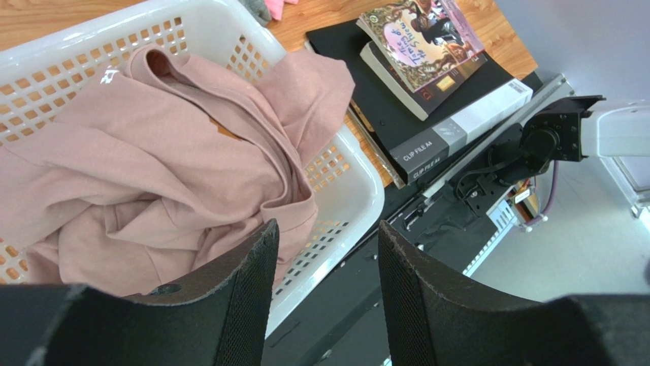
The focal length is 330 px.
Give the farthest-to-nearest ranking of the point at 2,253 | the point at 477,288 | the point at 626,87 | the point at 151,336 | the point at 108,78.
the point at 626,87 → the point at 2,253 → the point at 108,78 → the point at 477,288 → the point at 151,336

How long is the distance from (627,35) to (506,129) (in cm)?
27.2

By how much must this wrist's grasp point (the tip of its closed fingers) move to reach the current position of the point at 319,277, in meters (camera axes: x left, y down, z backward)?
(0.007, 0.055, -0.119)

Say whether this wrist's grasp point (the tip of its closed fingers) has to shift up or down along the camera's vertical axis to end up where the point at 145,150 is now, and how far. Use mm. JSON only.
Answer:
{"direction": "up", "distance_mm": 45}

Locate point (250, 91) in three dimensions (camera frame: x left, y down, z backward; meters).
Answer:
(0.074, -0.088, -0.305)

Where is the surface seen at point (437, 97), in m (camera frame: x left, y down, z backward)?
(-0.153, -0.126, -0.467)

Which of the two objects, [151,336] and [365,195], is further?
[365,195]

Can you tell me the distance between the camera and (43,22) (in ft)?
1.08

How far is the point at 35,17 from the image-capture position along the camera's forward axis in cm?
32.9

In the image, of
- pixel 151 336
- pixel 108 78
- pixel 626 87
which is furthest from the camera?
pixel 626 87

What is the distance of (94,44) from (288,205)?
19.4 centimetres

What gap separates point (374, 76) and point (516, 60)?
0.34 m

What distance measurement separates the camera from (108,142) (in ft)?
0.73

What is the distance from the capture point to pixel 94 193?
22.5 centimetres

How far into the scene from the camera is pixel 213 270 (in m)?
0.09

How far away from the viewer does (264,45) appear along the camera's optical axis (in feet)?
0.99

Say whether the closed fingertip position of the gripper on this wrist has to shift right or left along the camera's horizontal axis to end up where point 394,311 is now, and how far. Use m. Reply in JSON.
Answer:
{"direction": "right", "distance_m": 0.022}

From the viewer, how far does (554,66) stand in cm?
66.3

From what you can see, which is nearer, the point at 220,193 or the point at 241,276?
the point at 241,276

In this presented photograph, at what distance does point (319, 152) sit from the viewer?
12.89 inches

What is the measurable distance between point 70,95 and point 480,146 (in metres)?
0.51

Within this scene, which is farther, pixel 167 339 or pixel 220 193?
pixel 220 193

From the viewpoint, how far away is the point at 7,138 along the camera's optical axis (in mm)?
250

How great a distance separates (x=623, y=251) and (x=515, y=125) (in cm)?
31.4

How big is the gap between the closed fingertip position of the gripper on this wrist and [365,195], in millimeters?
164

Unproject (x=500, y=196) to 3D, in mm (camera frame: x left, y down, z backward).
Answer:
(-261, 15, -500)

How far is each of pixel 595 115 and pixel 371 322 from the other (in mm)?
344
